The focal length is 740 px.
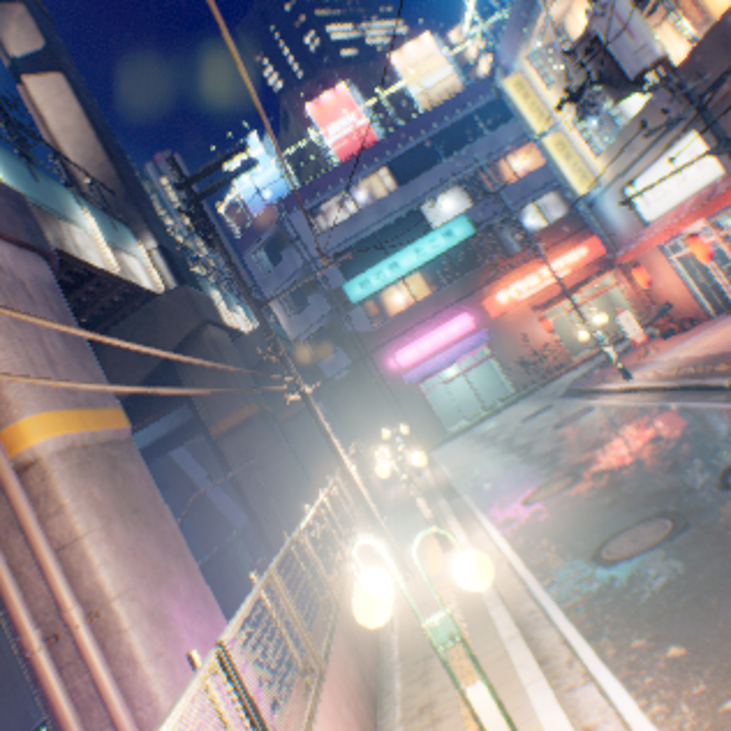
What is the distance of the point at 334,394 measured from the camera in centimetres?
4272

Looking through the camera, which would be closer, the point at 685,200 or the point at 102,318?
the point at 102,318

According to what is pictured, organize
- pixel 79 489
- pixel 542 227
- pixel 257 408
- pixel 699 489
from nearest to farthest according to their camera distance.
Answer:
pixel 79 489 → pixel 699 489 → pixel 257 408 → pixel 542 227

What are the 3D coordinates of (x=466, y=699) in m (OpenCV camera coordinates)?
(0.67, 2.32, 5.60)

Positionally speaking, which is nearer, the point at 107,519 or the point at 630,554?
the point at 107,519

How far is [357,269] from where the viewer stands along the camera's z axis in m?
41.4

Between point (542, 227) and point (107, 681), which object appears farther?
point (542, 227)

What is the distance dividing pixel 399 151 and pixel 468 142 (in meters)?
3.98

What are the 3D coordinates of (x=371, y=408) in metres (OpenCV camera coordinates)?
(0.09, 2.10, 40.96)

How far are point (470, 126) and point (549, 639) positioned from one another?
120ft

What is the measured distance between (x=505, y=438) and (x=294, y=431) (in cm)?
1162

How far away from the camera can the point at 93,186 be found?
22.8 metres

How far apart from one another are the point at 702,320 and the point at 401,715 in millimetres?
21931

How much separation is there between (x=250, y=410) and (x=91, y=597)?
14000 mm

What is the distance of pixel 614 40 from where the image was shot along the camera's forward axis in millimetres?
14527

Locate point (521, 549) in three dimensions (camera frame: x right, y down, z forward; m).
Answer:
(2.62, 3.10, 13.65)

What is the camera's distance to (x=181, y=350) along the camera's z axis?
22390 millimetres

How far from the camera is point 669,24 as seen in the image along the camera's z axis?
20291 millimetres

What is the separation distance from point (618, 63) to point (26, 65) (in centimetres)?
1879

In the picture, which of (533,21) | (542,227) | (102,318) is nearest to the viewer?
(102,318)

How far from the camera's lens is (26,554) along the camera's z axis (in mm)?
8461

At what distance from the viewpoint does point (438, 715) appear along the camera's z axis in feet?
28.0

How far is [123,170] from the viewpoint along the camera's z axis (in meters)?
23.3
